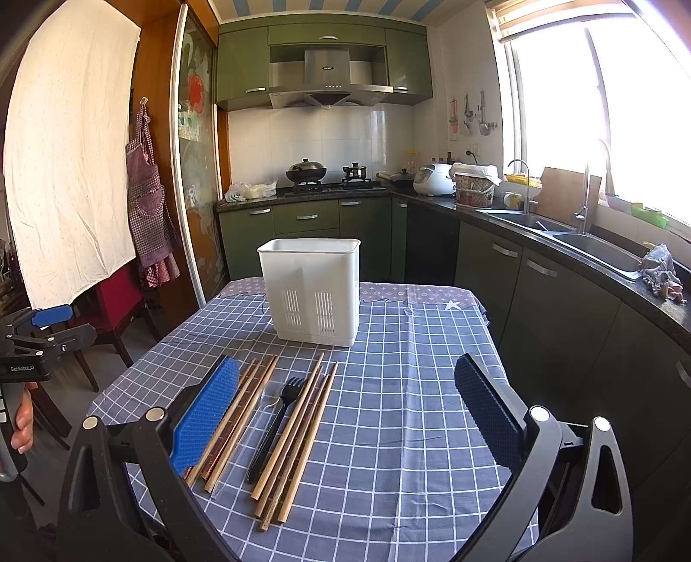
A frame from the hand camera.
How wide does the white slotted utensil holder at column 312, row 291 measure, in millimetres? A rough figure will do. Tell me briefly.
That'd be about 142mm.
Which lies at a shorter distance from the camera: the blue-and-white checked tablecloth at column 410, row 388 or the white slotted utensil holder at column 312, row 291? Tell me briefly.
Closer: the blue-and-white checked tablecloth
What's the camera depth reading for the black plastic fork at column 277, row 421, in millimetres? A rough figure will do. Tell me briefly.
281mm or so.
